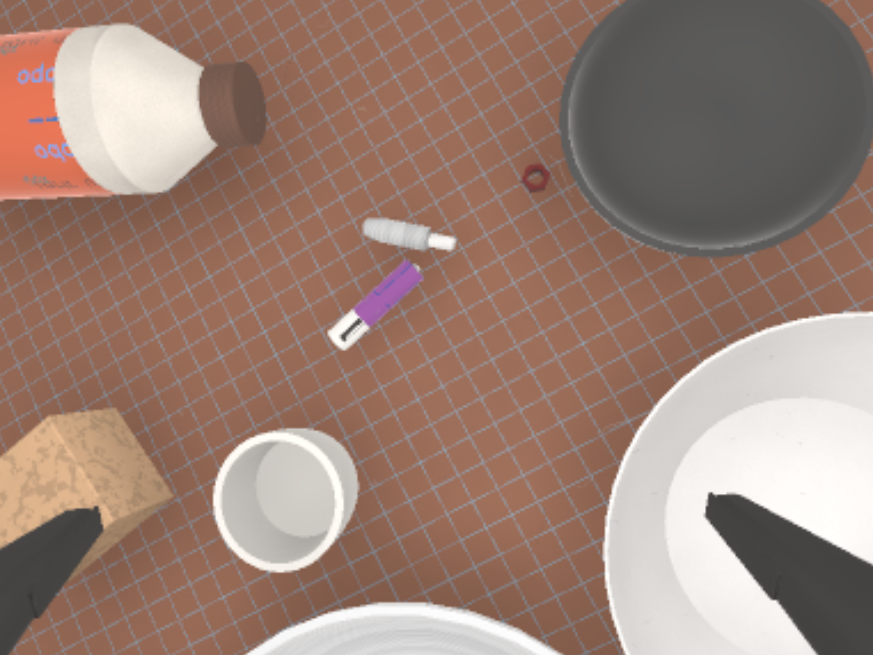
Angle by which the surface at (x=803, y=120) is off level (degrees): 47
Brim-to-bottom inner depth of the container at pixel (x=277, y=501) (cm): 3
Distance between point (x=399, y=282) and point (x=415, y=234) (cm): 2
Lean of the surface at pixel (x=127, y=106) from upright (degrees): 52
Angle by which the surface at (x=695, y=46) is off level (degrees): 41
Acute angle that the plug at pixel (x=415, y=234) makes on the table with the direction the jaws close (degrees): 15
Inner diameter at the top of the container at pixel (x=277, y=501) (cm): 4
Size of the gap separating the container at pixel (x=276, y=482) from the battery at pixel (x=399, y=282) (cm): 3
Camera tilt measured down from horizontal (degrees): 82
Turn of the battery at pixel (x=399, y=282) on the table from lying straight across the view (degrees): 42
